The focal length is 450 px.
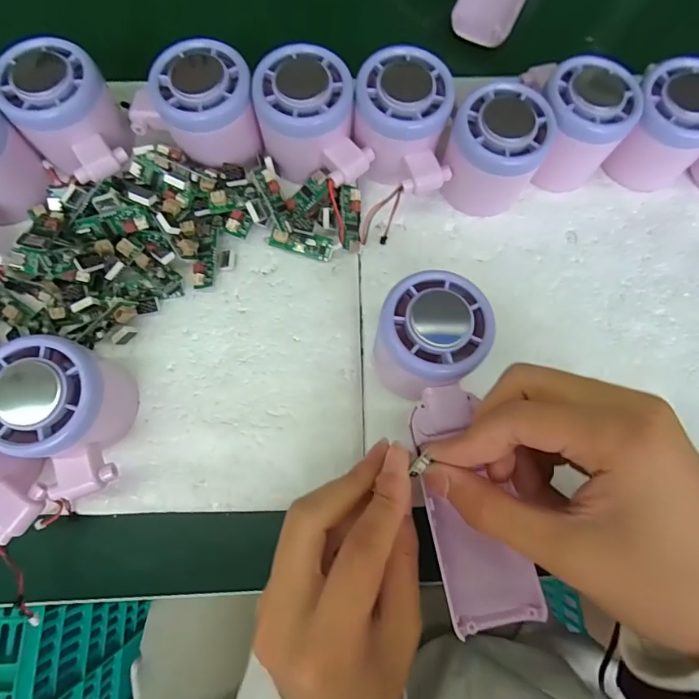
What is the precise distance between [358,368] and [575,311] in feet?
0.459

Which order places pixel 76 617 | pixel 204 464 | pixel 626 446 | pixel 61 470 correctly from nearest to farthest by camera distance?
pixel 626 446 < pixel 61 470 < pixel 204 464 < pixel 76 617

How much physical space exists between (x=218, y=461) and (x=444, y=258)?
7.22 inches

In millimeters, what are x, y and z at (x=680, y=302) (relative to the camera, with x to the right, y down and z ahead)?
(207, -29, 284)

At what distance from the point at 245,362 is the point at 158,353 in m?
0.052

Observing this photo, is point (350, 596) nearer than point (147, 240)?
Yes

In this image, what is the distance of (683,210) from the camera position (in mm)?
304

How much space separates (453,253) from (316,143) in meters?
0.107

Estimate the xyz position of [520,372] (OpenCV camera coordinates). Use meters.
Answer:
(0.074, 0.010, 0.198)

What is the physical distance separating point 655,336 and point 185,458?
288 mm

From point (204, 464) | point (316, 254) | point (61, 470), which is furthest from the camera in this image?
point (316, 254)

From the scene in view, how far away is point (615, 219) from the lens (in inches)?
11.83

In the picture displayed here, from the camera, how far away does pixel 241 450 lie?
257 millimetres

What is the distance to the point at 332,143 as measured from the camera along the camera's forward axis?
26.4 centimetres

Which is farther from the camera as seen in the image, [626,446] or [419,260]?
[419,260]

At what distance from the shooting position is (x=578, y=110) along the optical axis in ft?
0.845

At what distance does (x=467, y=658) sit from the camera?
27.1 centimetres

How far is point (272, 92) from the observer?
0.249 m

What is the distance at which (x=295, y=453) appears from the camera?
0.255 m

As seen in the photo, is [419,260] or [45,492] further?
[419,260]

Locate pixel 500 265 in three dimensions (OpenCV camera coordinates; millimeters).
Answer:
(96, -53, 288)

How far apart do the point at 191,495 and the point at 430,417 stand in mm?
138

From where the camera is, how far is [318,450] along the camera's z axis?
0.255 meters
